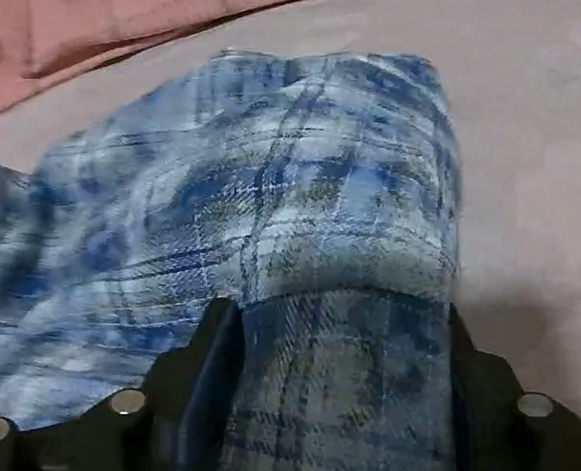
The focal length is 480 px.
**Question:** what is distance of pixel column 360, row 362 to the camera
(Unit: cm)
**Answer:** 9.2

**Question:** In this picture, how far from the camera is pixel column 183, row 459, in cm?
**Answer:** 7.2

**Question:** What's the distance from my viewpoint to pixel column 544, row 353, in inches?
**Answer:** 5.6

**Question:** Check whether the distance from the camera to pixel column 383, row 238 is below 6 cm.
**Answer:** nope

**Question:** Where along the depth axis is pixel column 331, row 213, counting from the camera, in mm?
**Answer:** 116

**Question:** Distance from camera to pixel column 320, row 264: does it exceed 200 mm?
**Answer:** nope

